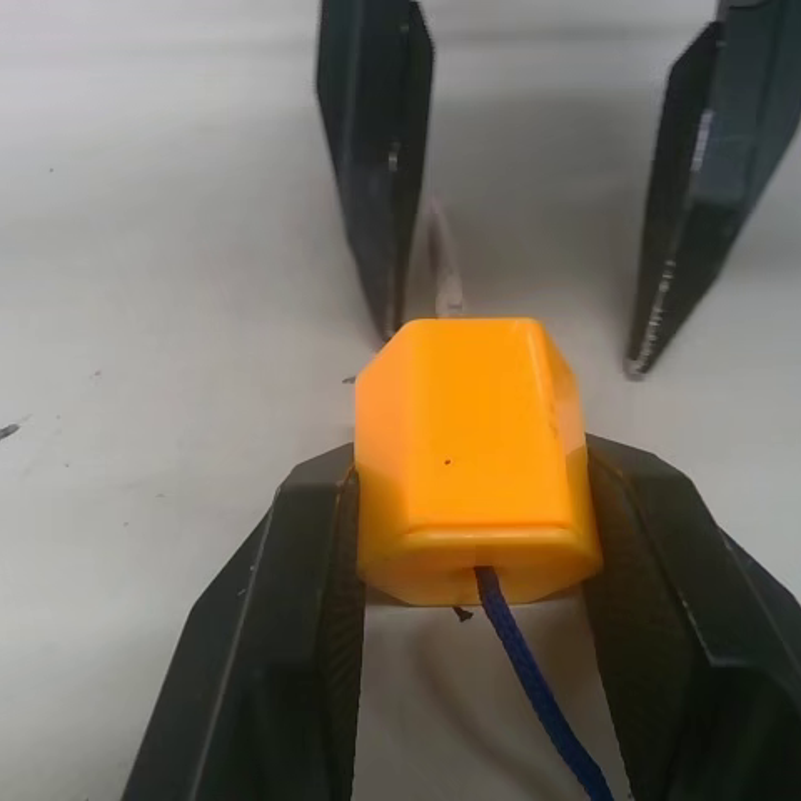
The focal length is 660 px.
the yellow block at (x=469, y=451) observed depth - 7.8 cm
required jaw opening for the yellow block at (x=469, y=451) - 3.0 cm
